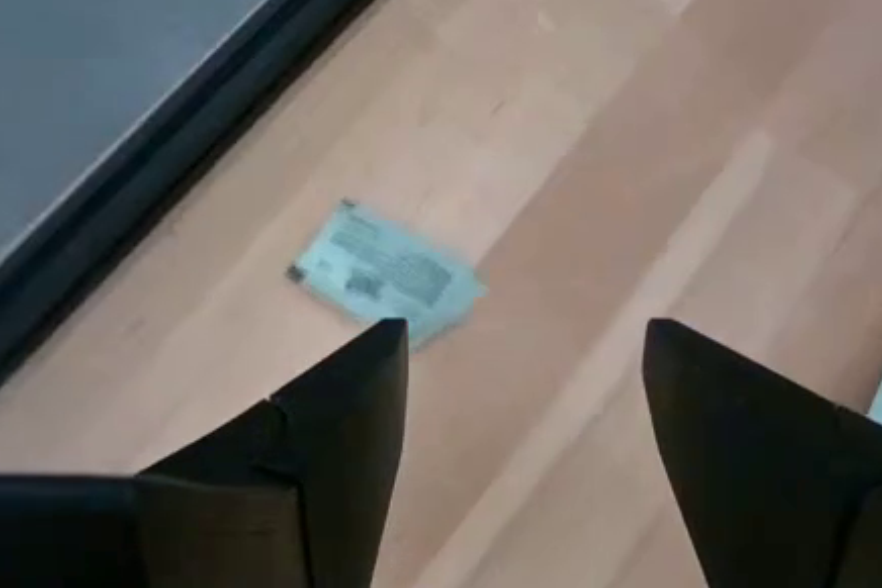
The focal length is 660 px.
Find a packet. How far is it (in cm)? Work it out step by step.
Pixel: (387, 275)
Endpoints: (312, 237), (465, 316)
Apparent span = sqrt((465 - 312)^2 + (316 - 237)^2) = 172 px
Actual span ≈ 5.9 cm
Distance from the camera = focal length * actual span / apparent span = 660 * 5.9 / 172 = 22.6 cm
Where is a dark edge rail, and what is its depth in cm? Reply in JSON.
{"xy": [140, 186], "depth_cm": 21.6}
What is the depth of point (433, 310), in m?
0.22
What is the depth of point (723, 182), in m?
0.23
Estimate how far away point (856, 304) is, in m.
0.22
